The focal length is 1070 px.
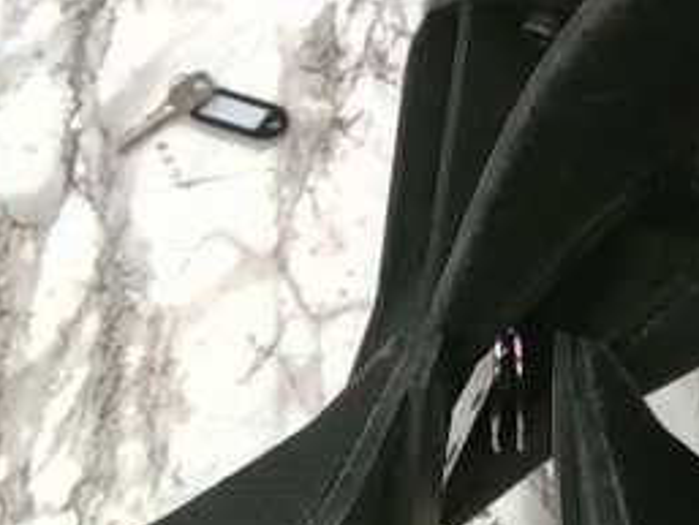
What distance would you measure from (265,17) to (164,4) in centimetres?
5.2

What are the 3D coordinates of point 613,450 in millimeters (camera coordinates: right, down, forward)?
(25, 18, 98)

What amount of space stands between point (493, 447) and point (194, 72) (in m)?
0.383

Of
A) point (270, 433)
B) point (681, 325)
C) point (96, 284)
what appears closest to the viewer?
point (681, 325)

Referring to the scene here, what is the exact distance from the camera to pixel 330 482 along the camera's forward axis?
9.5 cm

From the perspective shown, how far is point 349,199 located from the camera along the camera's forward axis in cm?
47.1

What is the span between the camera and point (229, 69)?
0.511 metres

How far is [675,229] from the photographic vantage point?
0.140 m

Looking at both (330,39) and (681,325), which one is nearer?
(681,325)

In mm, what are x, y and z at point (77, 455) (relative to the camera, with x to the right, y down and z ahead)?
(-106, 77, 455)

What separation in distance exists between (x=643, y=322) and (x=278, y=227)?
1.114ft

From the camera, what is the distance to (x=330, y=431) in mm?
108

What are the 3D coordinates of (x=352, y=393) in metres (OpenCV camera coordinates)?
(0.001, 0.014, 0.121)

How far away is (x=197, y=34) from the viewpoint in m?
0.523

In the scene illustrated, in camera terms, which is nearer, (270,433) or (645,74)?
(645,74)

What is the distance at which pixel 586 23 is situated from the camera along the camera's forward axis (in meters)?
0.105

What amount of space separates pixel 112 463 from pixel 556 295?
328 millimetres

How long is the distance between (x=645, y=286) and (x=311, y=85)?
1.214ft

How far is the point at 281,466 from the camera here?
0.324ft

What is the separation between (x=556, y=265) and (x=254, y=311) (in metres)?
0.330

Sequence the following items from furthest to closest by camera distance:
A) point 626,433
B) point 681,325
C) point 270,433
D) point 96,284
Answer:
point 96,284 → point 270,433 → point 681,325 → point 626,433

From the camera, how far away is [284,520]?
0.086 meters
